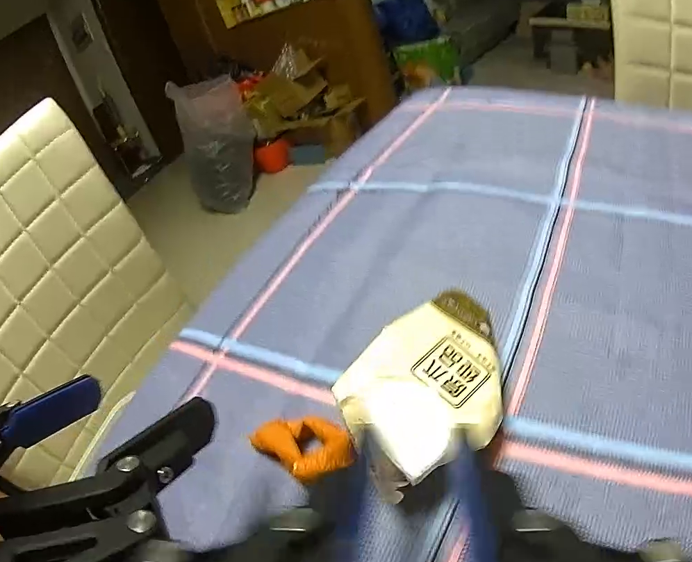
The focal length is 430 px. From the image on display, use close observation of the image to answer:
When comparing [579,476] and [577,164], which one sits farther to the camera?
[577,164]

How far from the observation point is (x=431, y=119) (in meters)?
0.399

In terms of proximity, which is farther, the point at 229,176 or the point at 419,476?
the point at 229,176

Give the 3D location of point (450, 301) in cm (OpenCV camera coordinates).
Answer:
(4.2, 0.8, 17.0)

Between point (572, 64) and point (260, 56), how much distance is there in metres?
2.075

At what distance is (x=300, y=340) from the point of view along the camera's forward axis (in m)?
0.230

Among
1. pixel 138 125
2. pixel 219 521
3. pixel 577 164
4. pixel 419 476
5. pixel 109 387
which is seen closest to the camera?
pixel 419 476

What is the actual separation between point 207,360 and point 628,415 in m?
0.222

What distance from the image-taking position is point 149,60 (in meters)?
2.811

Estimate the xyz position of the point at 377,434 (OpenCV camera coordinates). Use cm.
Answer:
(1.0, 5.0, 13.2)

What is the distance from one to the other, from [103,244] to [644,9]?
750 millimetres

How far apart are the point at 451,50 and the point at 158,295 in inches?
93.36

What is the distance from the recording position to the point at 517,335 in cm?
18.7

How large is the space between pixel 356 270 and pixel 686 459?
0.663 feet

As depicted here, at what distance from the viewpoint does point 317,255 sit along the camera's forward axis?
11.10 inches

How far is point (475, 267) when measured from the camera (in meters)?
0.228

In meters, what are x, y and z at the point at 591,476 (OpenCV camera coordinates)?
(0.090, 0.072, 0.128)

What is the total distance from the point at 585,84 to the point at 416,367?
296.5cm

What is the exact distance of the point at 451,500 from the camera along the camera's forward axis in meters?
0.142

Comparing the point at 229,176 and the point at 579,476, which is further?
the point at 229,176

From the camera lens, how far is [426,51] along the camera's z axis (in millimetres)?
2227

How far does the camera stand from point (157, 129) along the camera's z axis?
3.248 meters

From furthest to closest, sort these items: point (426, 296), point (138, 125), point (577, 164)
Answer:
point (138, 125)
point (577, 164)
point (426, 296)
